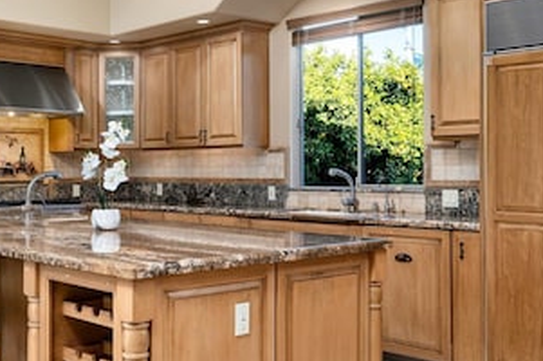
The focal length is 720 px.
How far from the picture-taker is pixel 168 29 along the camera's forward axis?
6271 millimetres

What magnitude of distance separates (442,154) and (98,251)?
3054 mm

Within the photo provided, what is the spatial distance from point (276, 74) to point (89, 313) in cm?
399

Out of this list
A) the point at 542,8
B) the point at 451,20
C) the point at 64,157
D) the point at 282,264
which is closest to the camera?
the point at 282,264

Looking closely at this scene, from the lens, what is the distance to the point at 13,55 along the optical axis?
6326 millimetres

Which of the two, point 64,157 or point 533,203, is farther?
point 64,157

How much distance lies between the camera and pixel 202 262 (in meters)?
2.35

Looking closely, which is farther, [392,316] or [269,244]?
[392,316]

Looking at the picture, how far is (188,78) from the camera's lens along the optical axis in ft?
21.1

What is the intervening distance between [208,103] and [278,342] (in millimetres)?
3764

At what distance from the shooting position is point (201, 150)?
22.4 feet

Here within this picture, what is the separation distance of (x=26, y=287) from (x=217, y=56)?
383cm

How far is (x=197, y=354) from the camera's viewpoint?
2452 mm

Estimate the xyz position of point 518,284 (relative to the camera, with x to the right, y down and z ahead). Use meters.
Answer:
(1.30, 0.55, 3.98)

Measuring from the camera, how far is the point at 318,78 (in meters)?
6.00

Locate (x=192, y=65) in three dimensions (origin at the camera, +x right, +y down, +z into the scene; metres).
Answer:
(-0.71, -1.02, 6.38)

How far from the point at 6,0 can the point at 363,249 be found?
4058 mm

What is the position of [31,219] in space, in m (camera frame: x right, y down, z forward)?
(-1.41, 0.23, 4.14)

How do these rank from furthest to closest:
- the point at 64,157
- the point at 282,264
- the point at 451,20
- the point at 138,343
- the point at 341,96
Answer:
the point at 64,157, the point at 341,96, the point at 451,20, the point at 282,264, the point at 138,343

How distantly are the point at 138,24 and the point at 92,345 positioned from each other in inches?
158

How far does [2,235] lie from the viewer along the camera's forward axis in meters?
3.14

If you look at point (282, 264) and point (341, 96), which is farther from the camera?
point (341, 96)

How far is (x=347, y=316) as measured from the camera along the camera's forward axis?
3.04 meters
